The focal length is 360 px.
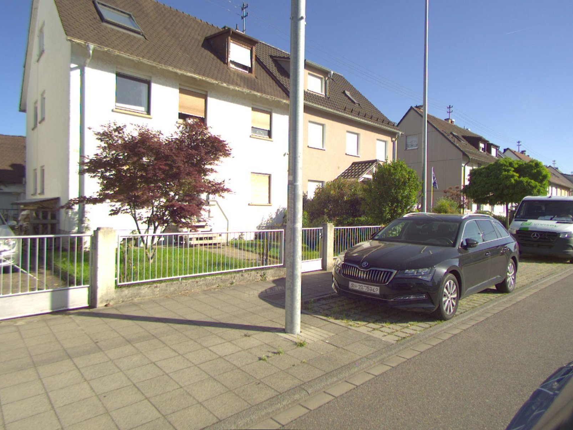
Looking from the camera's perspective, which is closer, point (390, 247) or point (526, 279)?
point (390, 247)

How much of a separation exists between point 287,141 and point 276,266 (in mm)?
9433

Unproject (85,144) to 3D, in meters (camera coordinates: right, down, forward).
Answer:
(-5.97, -2.00, 10.15)

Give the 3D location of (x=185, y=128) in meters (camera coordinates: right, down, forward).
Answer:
(-2.37, -1.95, 8.19)

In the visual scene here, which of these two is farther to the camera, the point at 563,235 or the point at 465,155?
the point at 465,155

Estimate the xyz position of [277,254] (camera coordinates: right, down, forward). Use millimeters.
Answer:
(-205, 815, 7588)

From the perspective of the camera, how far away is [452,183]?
101ft

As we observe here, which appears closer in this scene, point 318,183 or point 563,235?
point 563,235

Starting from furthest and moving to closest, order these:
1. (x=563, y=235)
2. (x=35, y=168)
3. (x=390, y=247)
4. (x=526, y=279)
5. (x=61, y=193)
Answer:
(x=35, y=168) > (x=563, y=235) > (x=61, y=193) > (x=526, y=279) > (x=390, y=247)

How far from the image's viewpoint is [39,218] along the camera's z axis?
10510 mm

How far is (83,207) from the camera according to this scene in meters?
10.1

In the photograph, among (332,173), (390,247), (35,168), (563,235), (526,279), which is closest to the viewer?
(390,247)

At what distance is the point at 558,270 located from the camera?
33.0ft

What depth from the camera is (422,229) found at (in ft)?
20.6

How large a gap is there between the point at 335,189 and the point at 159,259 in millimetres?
8753

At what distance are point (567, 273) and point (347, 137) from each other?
1151 cm

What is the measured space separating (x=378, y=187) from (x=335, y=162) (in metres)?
6.96

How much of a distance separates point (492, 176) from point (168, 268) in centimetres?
2058

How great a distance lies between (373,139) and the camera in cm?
2056

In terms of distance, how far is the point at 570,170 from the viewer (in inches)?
2877

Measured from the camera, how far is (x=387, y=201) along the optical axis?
11279 mm

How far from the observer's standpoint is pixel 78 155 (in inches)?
398

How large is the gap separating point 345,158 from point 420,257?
14.2m
